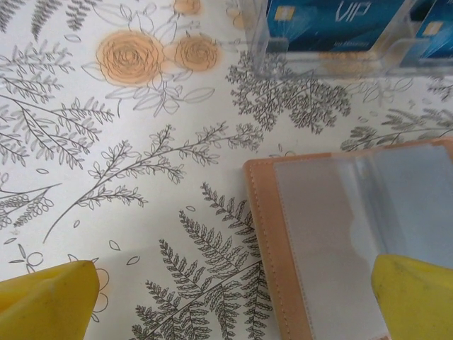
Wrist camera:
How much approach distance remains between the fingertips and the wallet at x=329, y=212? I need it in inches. 2.3 inches
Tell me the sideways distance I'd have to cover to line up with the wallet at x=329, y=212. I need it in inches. right 2.1 inches
